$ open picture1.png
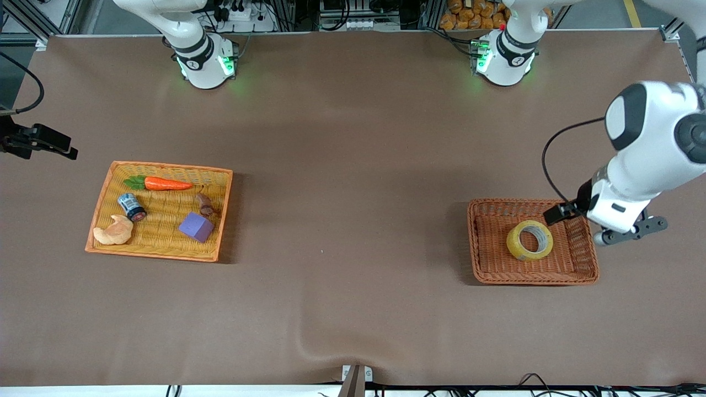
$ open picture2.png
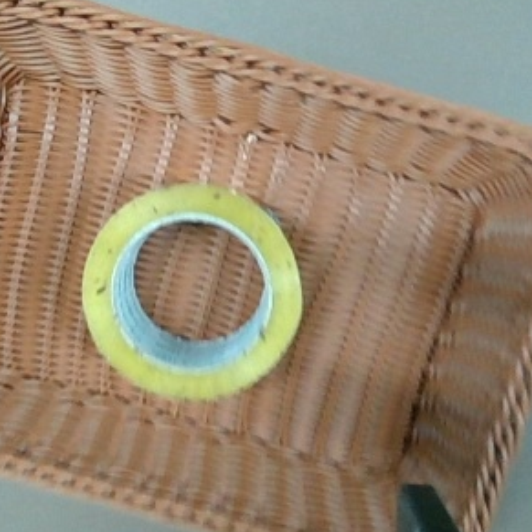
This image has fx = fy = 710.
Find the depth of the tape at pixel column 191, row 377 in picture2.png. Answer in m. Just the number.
0.371
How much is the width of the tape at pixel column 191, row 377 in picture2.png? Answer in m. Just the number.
0.113
